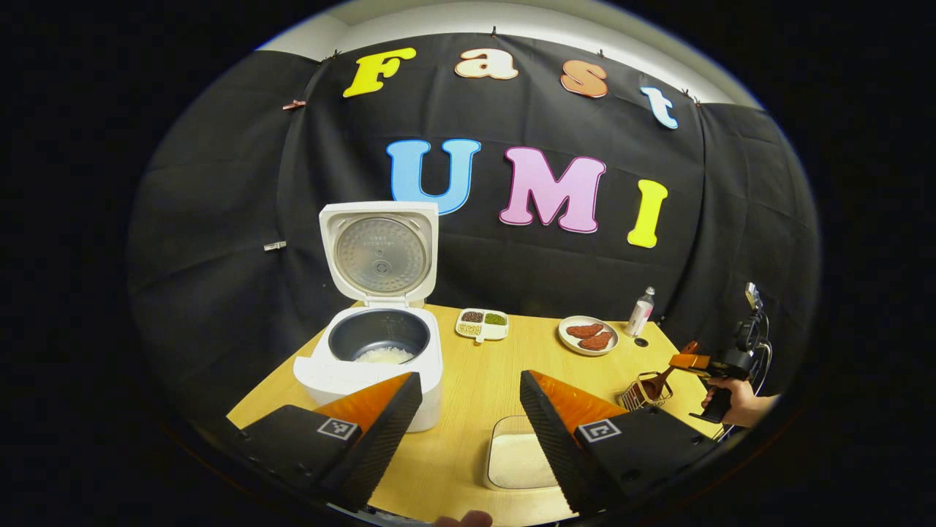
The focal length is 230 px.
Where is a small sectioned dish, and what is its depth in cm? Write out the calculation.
Pixel: (482, 324)
Edge pixels: (456, 322), (507, 328)
Apparent size = sqrt((507 - 456)**2 + (328 - 322)**2) = 51 px
Real size ~ 15.7 cm
Distance = focal length * real size / apparent size = 230 * 15.7 / 51 = 70.8 cm
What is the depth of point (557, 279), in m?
0.805
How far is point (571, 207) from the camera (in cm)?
71.2
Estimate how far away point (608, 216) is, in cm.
70.6
